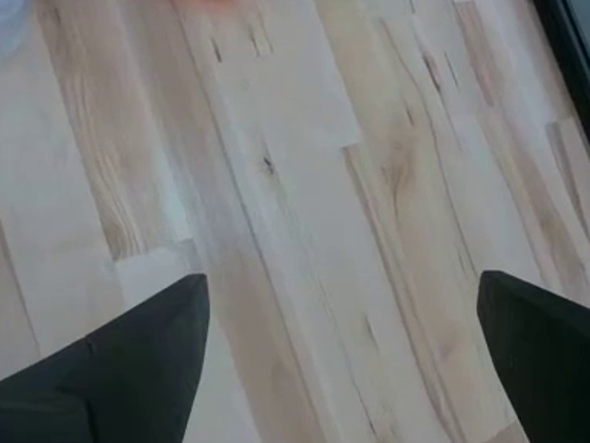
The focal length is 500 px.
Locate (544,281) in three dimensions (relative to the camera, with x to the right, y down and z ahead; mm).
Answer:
(191, 46, 379)

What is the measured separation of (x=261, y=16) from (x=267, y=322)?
19.5cm

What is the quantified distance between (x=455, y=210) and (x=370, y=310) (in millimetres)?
103

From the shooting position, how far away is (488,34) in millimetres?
406

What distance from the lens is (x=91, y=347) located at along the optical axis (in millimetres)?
72

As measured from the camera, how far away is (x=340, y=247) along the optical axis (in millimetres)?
313

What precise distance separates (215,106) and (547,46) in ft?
1.04

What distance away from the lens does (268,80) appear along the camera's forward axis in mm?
315

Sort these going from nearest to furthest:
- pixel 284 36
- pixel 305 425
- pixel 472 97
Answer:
1. pixel 305 425
2. pixel 284 36
3. pixel 472 97

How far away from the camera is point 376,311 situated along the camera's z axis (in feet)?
1.03

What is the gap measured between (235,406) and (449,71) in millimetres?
286

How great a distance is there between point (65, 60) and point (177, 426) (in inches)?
9.47

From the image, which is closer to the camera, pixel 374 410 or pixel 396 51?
pixel 374 410

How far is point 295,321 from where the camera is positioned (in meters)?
0.29

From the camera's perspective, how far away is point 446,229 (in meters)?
0.35

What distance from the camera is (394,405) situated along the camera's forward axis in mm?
308

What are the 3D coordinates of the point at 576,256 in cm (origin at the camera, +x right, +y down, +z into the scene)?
(22.8, 2.8, 39.9)

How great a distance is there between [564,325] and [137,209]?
23.0 centimetres

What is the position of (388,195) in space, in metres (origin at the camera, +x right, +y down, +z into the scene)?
(0.063, -0.018, 0.335)

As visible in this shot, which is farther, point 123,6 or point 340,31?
point 340,31

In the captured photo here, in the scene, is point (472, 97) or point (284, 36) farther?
point (472, 97)

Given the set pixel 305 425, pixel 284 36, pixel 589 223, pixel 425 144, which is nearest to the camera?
pixel 305 425

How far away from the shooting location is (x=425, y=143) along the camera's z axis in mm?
357
